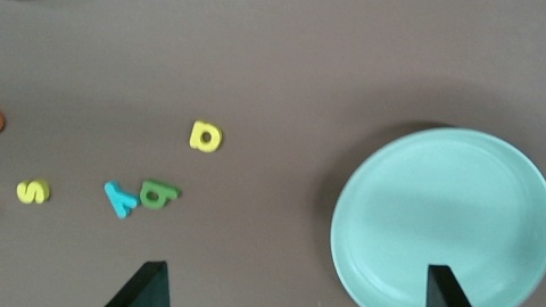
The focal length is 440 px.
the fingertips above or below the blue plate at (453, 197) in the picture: below
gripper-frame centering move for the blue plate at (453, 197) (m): right: 0.124, down: 0.042
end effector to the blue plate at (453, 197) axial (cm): 22.9
